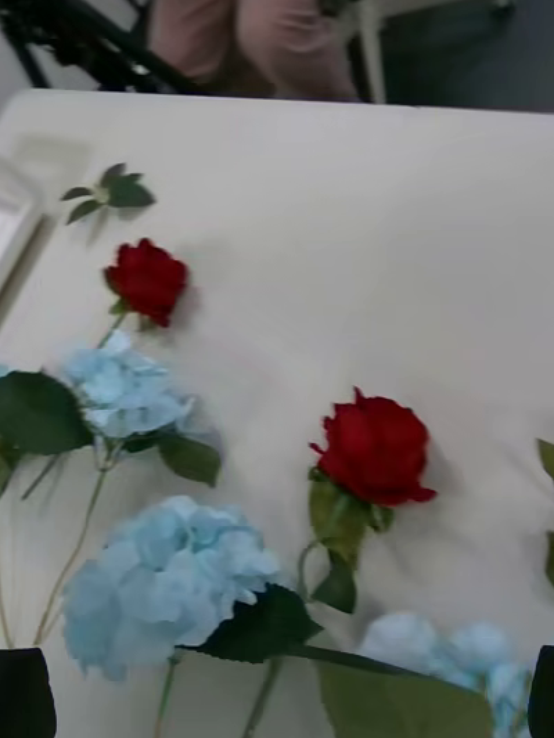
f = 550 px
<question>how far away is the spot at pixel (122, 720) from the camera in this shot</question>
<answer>around 43.5 cm</answer>
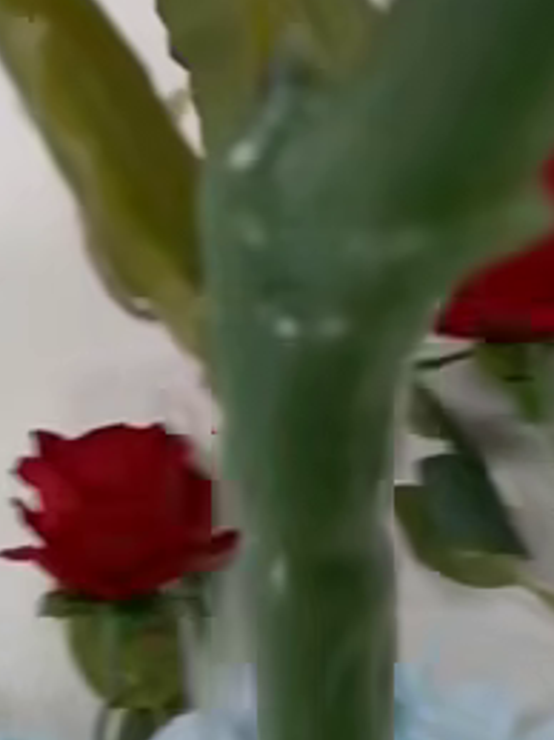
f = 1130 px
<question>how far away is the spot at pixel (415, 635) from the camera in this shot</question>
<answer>around 37.4 cm</answer>
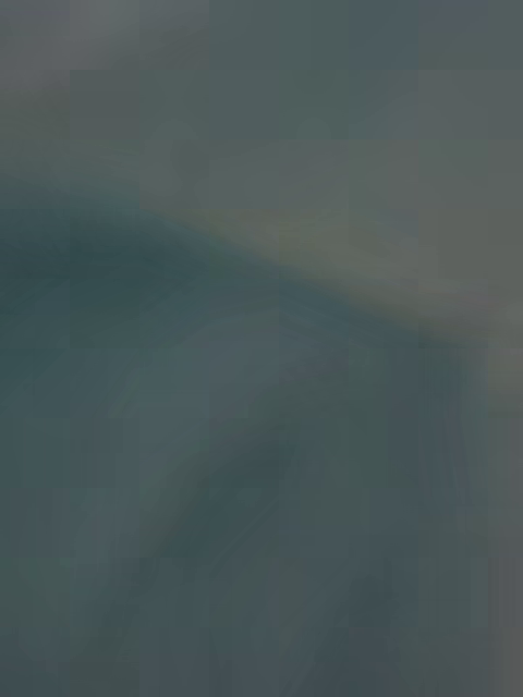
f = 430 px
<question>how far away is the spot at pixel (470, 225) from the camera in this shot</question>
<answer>around 8.4 cm</answer>
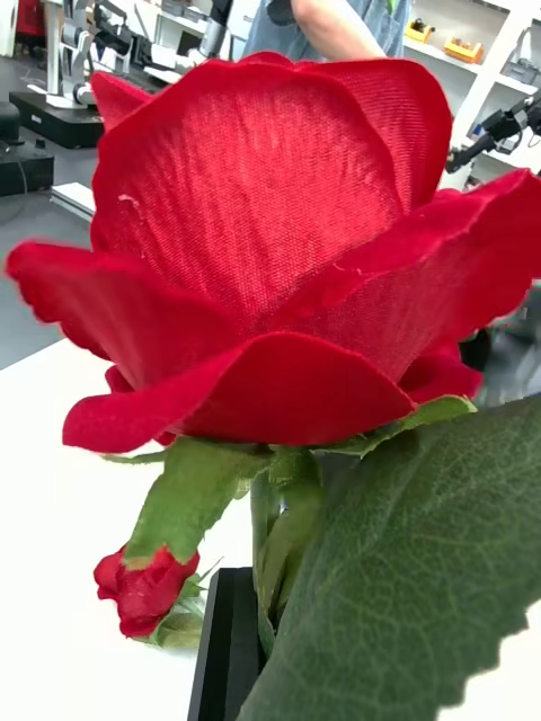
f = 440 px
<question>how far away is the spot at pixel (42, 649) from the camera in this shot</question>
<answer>around 32.1 cm</answer>
